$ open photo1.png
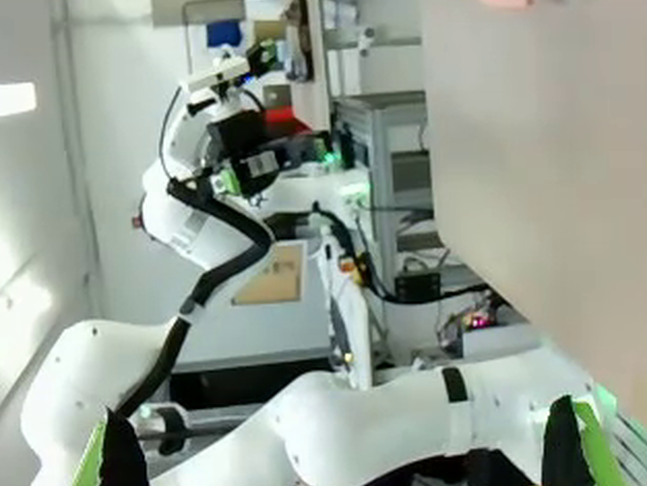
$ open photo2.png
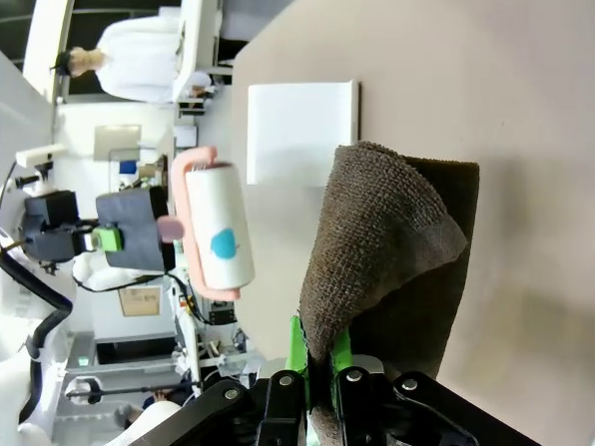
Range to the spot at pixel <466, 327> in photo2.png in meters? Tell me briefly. Approximately 0.24 meters.
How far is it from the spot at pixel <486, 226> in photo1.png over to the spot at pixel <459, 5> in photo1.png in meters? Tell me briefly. Best guess: 0.26 meters.
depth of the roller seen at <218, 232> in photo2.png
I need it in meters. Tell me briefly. Maybe 0.30 meters.
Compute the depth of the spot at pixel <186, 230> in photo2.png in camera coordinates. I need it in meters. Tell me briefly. The camera is 0.31 meters from the spot at pixel <186, 230> in photo2.png.
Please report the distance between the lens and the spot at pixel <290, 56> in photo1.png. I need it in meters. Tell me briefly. The depth is 2.65 meters.
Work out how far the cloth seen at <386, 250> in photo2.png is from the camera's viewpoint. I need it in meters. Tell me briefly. Around 0.12 meters.
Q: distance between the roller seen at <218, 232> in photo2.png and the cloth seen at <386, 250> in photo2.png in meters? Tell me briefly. 0.20 meters or so.
